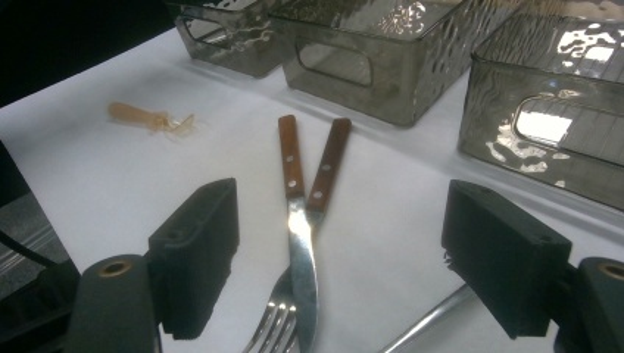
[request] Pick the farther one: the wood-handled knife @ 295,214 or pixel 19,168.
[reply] pixel 19,168
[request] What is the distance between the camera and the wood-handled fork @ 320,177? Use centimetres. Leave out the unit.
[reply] 23
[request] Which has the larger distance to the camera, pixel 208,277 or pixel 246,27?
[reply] pixel 246,27
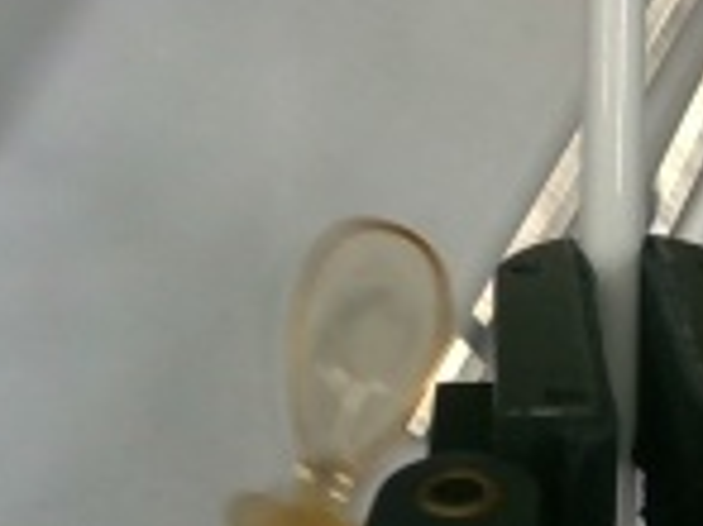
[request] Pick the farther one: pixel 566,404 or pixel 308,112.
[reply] pixel 308,112
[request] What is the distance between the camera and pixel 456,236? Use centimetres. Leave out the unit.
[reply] 19
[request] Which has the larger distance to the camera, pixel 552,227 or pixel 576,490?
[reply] pixel 552,227
